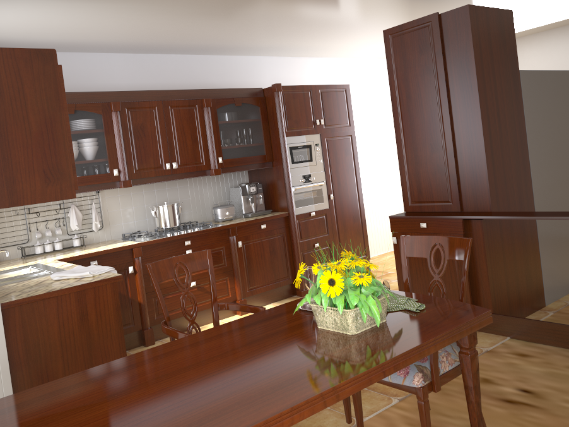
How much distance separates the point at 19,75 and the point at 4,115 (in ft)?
0.71

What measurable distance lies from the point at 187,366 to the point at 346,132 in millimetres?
4472

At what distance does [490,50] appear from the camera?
12.4 feet

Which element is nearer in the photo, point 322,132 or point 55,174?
point 55,174

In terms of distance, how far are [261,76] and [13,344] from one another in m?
3.94

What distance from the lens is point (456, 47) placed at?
3741 millimetres

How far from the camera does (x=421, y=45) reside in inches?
155

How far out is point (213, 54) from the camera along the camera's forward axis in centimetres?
548

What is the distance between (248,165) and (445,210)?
6.48 ft

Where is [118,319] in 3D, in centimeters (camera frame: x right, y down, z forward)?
(-89, 57, 304)

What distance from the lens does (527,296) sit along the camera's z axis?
4.02 metres

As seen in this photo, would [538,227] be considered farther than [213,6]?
Yes

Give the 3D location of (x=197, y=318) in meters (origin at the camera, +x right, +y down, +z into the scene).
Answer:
(-0.73, 0.88, 4.79)

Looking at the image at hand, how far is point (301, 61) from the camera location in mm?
6229

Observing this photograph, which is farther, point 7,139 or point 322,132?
point 322,132

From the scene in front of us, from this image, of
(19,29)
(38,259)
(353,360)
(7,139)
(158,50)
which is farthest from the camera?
(158,50)

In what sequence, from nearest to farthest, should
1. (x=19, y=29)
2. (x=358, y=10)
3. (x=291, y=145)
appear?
(x=19, y=29), (x=358, y=10), (x=291, y=145)

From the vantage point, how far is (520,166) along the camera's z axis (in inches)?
157

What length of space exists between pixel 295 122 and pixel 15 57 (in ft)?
10.1

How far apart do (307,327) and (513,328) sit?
2254 mm

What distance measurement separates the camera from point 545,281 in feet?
13.7

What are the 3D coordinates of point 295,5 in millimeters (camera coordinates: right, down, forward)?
(82, -1544, 4051)

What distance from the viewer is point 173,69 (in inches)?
206
